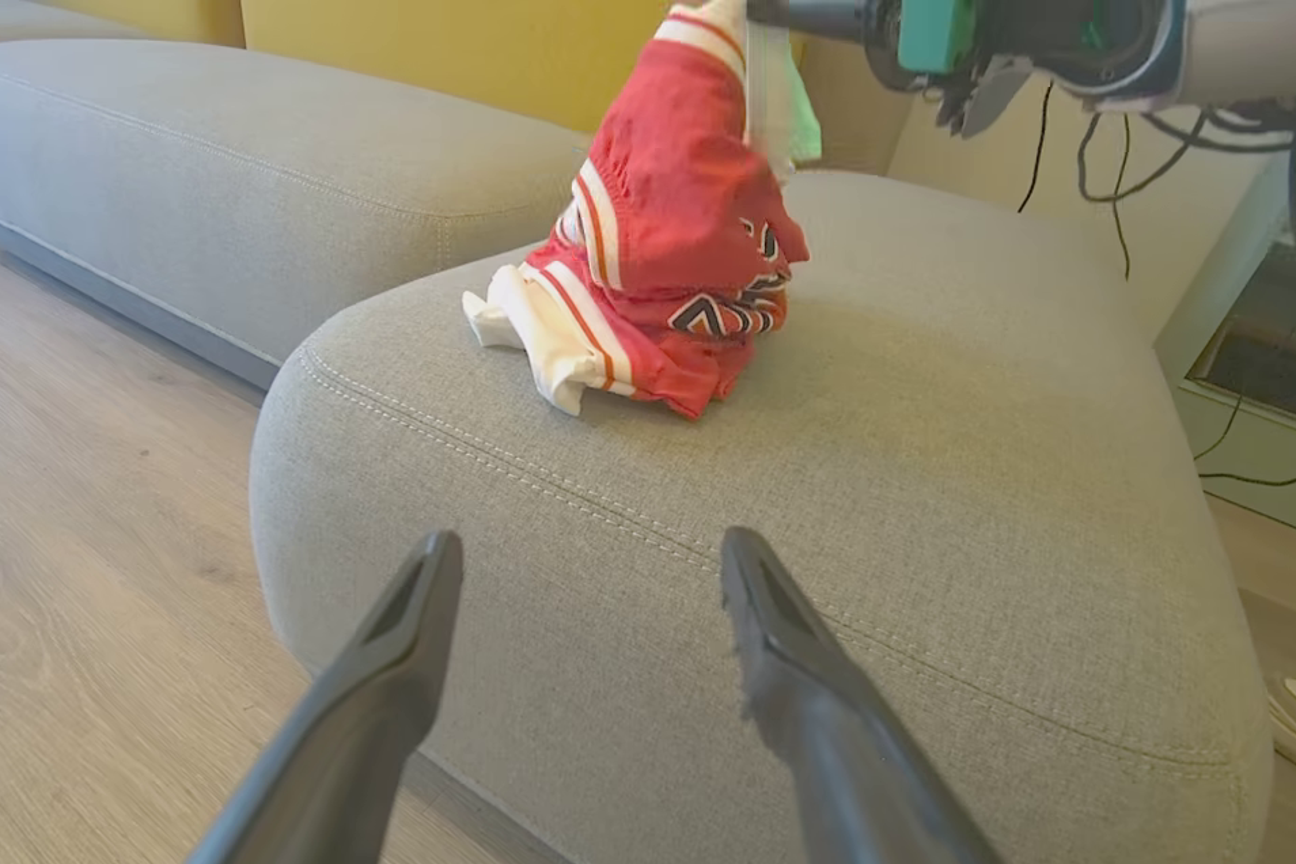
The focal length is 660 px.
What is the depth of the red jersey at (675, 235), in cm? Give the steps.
True size ≈ 18.1 cm
Opposite edges: (554, 405), (788, 79)
Size in pixels = sqrt((788 - 554)^2 + (405 - 79)^2) = 401 px
Depth = focal length * true size / size in pixels = 660 * 18.1 / 401 = 29.8 cm
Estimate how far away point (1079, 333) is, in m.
0.508
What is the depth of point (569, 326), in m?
0.329
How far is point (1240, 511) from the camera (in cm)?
107.7
